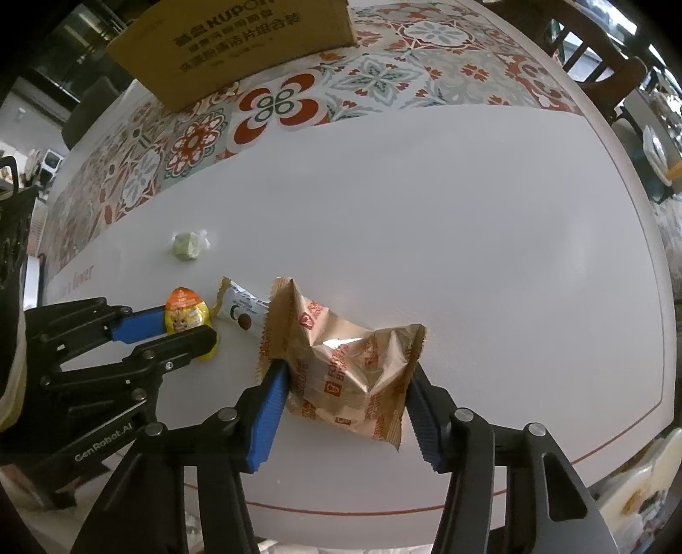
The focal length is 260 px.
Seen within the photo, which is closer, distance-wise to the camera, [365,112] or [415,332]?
[415,332]

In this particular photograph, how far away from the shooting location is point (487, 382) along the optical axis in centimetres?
11.6

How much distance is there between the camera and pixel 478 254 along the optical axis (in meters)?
0.127

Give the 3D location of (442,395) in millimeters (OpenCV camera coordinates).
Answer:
(35, 36, 84)

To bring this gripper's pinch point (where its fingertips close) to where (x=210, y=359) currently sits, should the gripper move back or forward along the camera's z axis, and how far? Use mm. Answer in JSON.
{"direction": "forward", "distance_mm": 19}

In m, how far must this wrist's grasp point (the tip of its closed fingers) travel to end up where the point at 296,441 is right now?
0.055

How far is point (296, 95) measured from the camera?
6.86 inches

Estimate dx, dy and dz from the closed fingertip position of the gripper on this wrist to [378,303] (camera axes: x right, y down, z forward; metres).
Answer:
(0.016, -0.032, 0.005)

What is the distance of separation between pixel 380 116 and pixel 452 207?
8.7cm

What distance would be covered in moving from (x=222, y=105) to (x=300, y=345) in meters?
0.256

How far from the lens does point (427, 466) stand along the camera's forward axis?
0.114m

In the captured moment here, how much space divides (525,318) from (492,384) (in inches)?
1.56

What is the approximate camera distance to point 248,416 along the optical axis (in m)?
0.073

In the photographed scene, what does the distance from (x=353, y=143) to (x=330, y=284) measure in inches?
3.79

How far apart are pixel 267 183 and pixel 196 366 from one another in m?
0.132

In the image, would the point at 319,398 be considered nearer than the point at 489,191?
Yes

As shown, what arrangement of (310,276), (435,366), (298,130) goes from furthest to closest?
1. (298,130)
2. (310,276)
3. (435,366)

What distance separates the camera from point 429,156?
141 mm

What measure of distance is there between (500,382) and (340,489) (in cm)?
10.7

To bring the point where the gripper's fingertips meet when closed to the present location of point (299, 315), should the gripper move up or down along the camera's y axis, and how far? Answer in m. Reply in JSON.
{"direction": "up", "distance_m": 0.028}

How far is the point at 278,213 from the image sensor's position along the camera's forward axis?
155 mm

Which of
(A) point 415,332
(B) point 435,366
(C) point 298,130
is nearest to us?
(A) point 415,332

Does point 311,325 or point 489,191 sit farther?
point 489,191

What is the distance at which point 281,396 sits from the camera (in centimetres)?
9.7

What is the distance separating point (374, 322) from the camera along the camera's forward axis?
0.436ft

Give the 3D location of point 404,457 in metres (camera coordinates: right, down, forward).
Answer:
(0.032, 0.087, 0.118)

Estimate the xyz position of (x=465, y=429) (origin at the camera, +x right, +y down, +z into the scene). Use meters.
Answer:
(0.036, 0.041, 0.065)
